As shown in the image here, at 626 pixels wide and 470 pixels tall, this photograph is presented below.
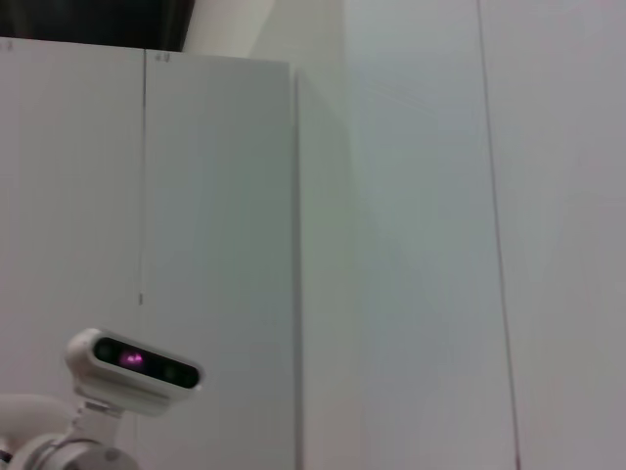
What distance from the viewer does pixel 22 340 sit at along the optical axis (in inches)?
50.78

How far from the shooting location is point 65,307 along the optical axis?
1.31 metres

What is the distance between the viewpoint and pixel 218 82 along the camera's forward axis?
1.46 metres

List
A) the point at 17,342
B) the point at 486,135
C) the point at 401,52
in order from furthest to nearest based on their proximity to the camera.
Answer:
1. the point at 17,342
2. the point at 401,52
3. the point at 486,135

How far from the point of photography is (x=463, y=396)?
730mm

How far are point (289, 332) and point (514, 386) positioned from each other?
813mm

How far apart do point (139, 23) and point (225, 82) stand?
129.04 inches

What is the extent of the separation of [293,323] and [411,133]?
67.8 centimetres

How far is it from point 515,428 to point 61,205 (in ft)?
3.58

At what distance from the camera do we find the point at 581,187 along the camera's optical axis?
565mm

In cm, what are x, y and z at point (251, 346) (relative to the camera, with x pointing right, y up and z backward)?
(-15.9, -25.4, -138.3)

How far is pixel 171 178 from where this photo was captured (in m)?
1.40

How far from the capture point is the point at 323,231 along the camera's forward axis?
1209mm

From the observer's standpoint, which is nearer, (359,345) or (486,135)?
(486,135)

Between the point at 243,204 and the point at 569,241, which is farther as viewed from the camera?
the point at 243,204

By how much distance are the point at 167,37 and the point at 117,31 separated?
2.058 feet

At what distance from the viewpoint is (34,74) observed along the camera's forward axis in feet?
4.47

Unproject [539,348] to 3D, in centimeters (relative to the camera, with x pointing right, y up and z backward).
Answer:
(22.5, -11.3, -61.1)

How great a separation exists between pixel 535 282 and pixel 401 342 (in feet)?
0.98

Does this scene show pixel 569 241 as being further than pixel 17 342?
No

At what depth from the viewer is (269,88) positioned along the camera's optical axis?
148.4 cm

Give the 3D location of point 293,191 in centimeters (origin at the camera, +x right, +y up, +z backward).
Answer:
(-6.4, 11.4, -145.9)

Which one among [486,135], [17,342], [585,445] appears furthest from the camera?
[17,342]
